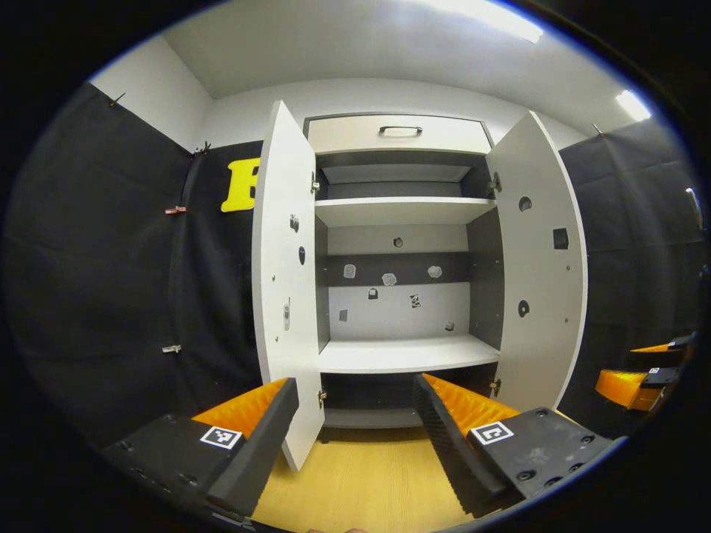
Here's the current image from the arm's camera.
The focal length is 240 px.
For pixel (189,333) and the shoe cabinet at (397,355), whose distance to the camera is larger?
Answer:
Pixel (189,333)
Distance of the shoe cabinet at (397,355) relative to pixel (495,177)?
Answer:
59.3 cm
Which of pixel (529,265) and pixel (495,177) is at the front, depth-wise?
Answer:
Pixel (529,265)
